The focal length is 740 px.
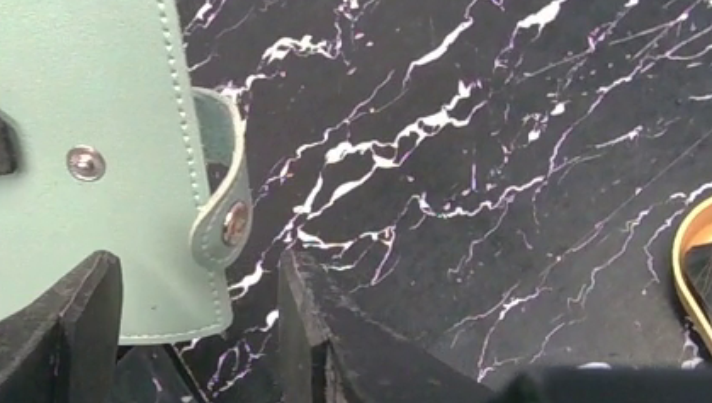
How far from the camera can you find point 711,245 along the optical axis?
411 mm

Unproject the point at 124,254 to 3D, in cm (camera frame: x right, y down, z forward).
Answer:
(-5.4, 1.2, 16.5)

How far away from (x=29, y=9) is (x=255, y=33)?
46.4 centimetres

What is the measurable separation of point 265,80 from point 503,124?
0.186 m

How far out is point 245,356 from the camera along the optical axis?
20.10 inches

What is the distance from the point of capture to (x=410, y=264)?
0.491 metres

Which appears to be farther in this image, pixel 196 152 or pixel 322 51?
pixel 322 51

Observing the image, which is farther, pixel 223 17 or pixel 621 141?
pixel 223 17

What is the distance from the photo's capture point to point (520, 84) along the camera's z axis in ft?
1.643

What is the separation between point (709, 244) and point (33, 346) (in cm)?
39.1

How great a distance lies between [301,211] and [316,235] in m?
0.022

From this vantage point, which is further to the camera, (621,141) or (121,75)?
(621,141)

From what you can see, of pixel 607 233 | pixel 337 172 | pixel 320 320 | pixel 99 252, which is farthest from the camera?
pixel 337 172

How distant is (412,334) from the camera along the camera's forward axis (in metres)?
0.477

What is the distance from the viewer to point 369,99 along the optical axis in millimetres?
536

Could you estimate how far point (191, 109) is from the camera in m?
0.151

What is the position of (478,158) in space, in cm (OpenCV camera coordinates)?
(7.6, -2.8, 49.6)

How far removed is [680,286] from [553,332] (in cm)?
7.9

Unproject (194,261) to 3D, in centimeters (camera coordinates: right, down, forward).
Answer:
(-3.8, 1.4, 16.7)

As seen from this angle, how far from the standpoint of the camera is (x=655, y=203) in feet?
1.486

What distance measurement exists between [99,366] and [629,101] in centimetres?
42.1

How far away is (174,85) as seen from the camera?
0.147 meters

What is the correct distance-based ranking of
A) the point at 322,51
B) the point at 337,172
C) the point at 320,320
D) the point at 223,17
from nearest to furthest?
the point at 320,320, the point at 337,172, the point at 322,51, the point at 223,17
